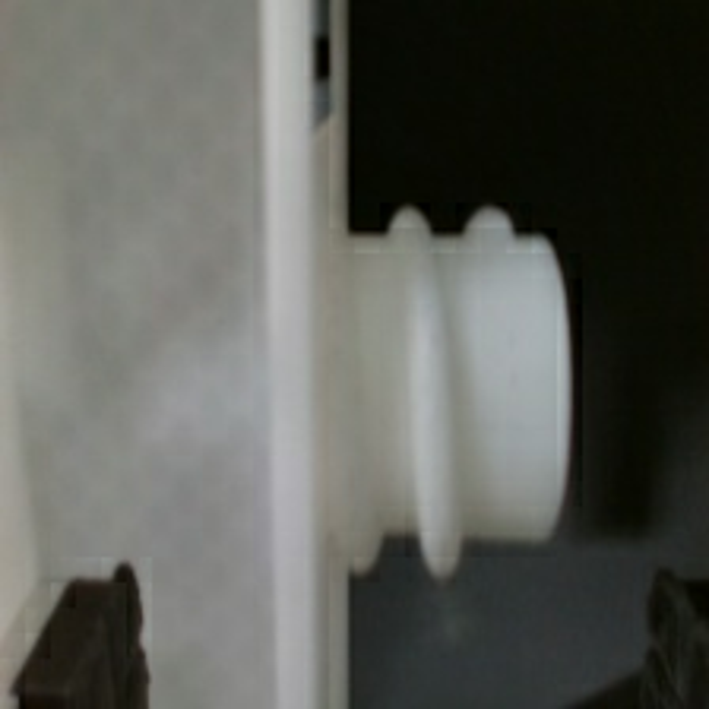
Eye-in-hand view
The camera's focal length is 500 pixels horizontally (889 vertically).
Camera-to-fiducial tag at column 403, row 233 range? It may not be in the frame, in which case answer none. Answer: none
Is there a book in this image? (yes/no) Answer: No
